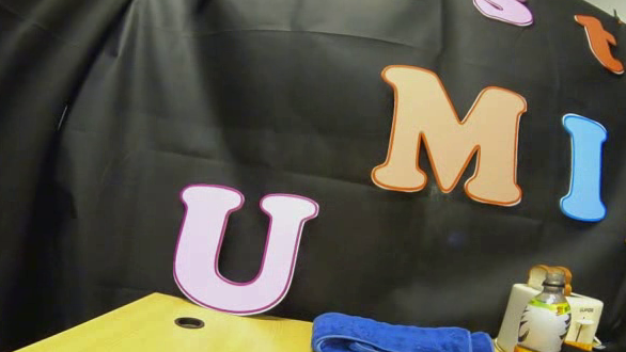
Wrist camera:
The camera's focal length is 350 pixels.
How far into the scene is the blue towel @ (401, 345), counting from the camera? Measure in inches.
I'd estimate 18.4 inches.
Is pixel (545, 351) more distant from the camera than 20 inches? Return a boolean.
False
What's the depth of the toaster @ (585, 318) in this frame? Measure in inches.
Roughly 14.8 inches from the viewpoint.
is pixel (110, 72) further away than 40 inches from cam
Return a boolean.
False
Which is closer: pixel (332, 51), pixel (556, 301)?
pixel (556, 301)
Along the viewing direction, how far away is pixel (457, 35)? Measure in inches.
The camera is 26.7 inches from pixel (457, 35).
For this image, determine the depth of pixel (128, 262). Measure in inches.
Depth: 24.2 inches.
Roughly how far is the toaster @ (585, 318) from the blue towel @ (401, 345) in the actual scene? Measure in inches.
Roughly 12.8 inches.
